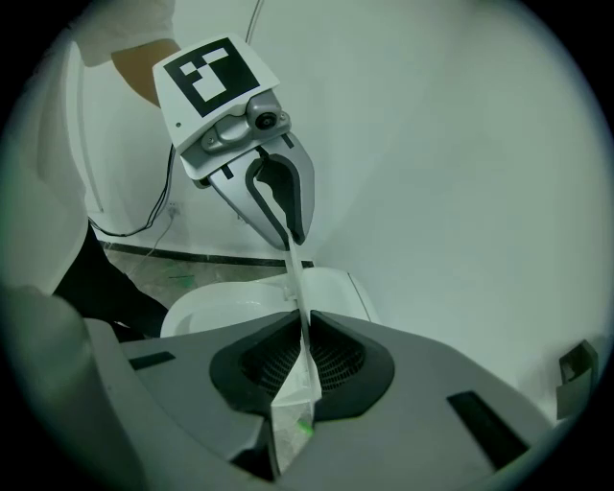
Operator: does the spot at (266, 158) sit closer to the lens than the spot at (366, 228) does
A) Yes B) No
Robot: A
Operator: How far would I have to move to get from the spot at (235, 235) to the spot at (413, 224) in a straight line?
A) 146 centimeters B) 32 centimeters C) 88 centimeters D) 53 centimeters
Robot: C
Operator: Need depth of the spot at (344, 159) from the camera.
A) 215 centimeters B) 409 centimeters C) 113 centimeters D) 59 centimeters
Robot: D
